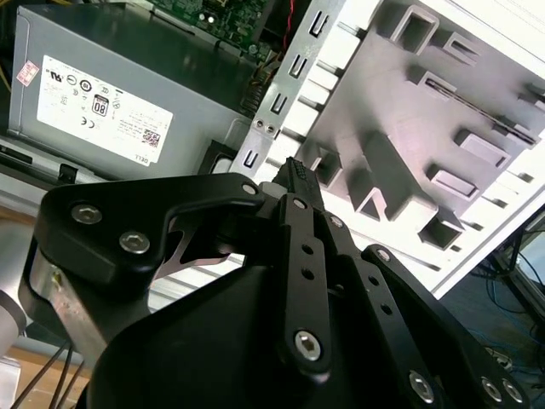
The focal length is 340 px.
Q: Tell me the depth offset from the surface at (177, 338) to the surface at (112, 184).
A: It's 2.7 cm farther away.
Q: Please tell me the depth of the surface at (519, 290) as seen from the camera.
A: The depth is 104.2 cm.
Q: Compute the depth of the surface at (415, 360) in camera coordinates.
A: 7.4 cm.
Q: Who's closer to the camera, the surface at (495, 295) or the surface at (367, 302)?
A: The surface at (367, 302) is closer.
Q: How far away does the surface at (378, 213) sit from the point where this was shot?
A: I'd say 41.8 cm.
